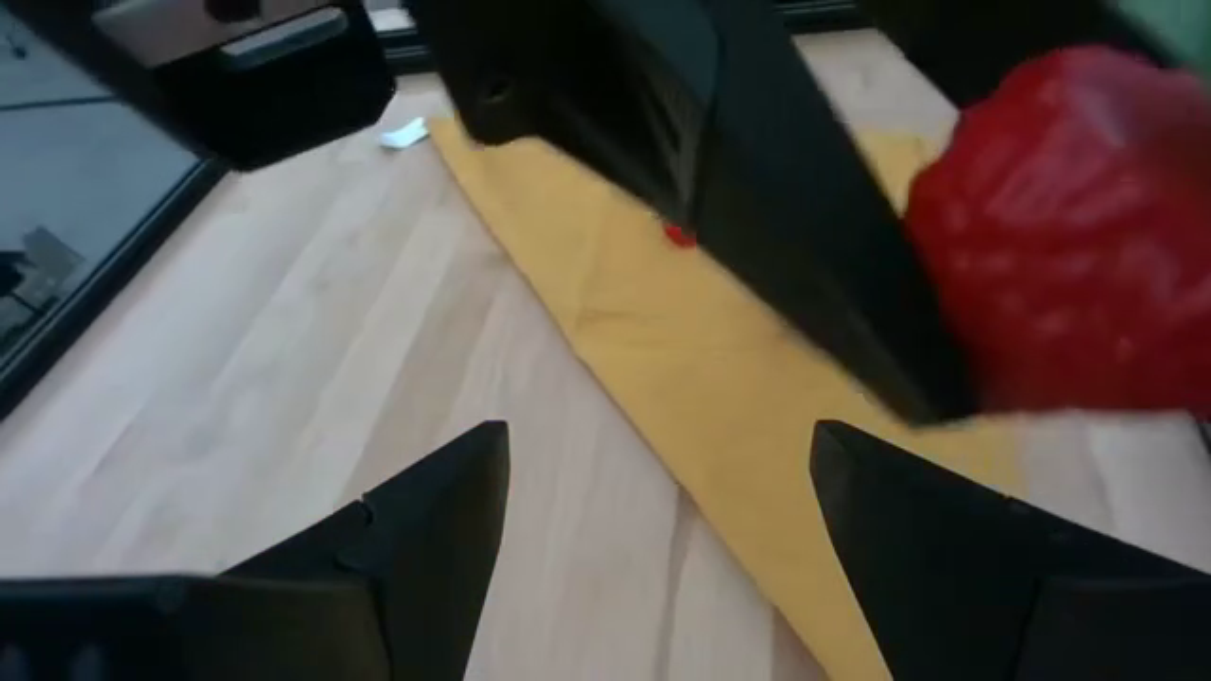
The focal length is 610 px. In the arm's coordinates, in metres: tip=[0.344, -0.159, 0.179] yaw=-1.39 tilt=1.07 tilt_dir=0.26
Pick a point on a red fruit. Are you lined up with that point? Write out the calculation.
Red fruit: at (1056, 218)
Where the gripper would land if it went straight down: (666, 452)
Error right in the picture ≈ 0.032 m
Error up in the picture ≈ -0.020 m, ignoring height (the point only appears above the landing spot because of the viewpoint)
Picture right, in the arm's axes = (cos(yaw), sin(yaw)) = (cos(-1.39), sin(-1.39)) = (0.180, -0.984)
Picture up, in the arm's axes = (-sin(yaw), cos(yaw)) = (0.984, 0.180)
Move = error right × picture right + error up × picture up = 0.032 × (0.180, -0.984) + (-0.020) × (0.984, 0.180) = (-0.014, -0.035) m
Target = tip + move = (0.344, -0.159) + (-0.014, -0.035) = (0.330, -0.194) m
Length of the move = √((-0.014)² + (-0.035)²) = 0.038 m
Lined up (within 0.02 m)? 0.038 ≥ 0.02, so no
